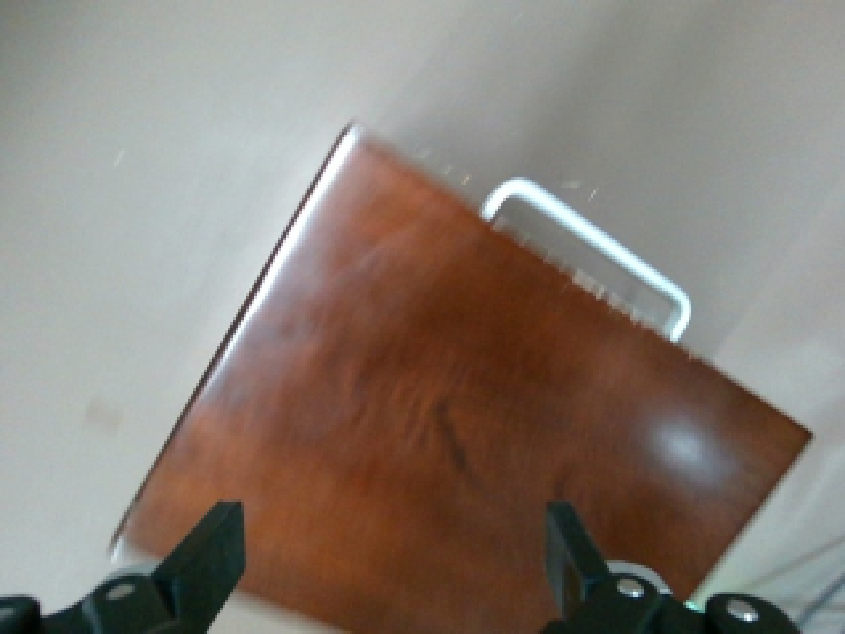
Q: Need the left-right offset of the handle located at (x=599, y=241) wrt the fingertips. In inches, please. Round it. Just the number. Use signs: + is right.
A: +7
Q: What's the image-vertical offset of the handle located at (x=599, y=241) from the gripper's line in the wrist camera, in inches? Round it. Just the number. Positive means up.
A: +4
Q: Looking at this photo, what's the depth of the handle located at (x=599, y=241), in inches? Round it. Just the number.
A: 19
